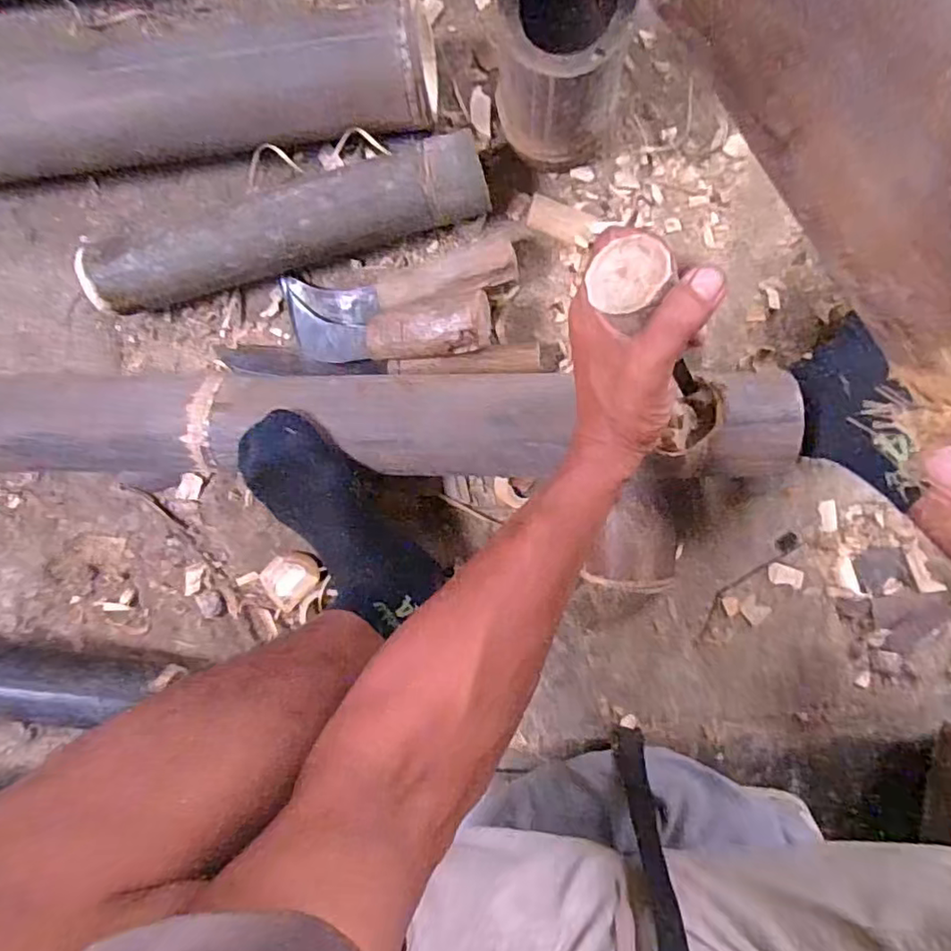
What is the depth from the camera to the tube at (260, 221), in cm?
53.7
